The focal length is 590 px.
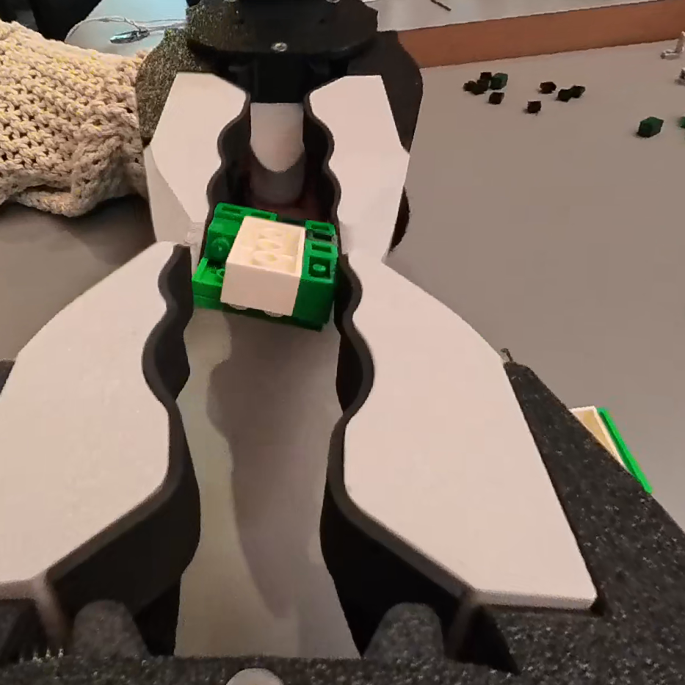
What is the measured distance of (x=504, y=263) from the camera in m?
0.28

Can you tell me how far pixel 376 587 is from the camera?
0.247ft

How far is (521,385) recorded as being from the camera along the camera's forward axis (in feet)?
0.31

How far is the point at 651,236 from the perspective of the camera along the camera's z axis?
293mm

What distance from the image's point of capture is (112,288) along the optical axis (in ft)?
0.34

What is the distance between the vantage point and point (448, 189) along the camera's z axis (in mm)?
332

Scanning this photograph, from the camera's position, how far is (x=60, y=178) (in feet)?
1.05

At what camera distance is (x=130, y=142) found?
0.30 meters

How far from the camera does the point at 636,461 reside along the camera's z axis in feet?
0.68
